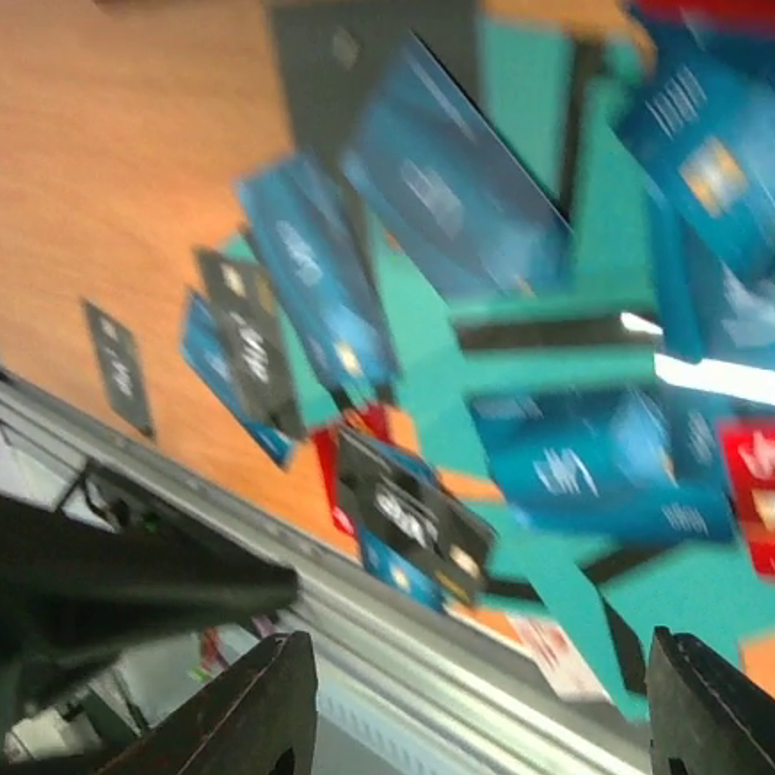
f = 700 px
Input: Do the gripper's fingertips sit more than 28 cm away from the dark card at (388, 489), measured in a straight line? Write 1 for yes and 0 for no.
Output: 0
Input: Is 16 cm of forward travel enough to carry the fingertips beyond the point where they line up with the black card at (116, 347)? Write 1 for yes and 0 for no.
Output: 0
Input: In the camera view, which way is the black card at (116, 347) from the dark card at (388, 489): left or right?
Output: left
